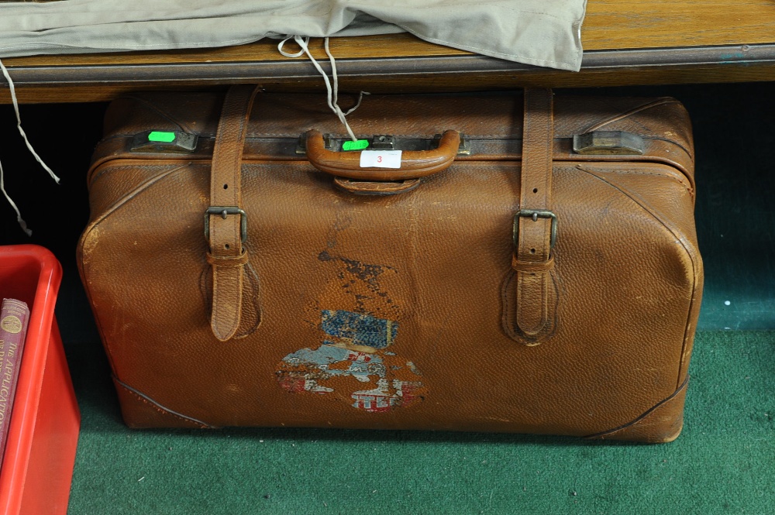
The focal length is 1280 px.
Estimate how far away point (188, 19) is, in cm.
127.1
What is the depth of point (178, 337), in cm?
133.4
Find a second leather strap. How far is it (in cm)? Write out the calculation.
Location: (535, 225)
Edges: (533, 344), (538, 90)
Size in the image = √((538 - 533)² + (344 - 90)²) = 254 px
Real size ≈ 24.7 cm
Depth = focal length × real size / size in the image = 1280 × 24.7 / 254 = 124.5 cm
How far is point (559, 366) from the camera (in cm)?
131.9
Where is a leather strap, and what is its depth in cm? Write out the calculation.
Location: (228, 213)
Edges: (223, 341), (235, 87)
Size in the image = √((235 - 223)² + (341 - 87)²) = 254 px
Real size ≈ 25.0 cm
Depth = focal length × real size / size in the image = 1280 × 25.0 / 254 = 126.0 cm
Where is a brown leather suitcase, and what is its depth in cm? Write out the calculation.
Location: (394, 262)
Edges: (78, 253), (701, 272)
Size in the image = √((701 - 78)² + (272 - 253)²) = 623 px
Real size ≈ 62.4 cm
Depth = focal length × real size / size in the image = 1280 × 62.4 / 623 = 128.2 cm
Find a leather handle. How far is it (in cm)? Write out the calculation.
Location: (408, 160)
Edges: (310, 160), (454, 159)
Size in the image = √((454 - 310)² + (160 - 159)²) = 144 px
Real size ≈ 13.8 cm
Depth = focal length × real size / size in the image = 1280 × 13.8 / 144 = 122.7 cm
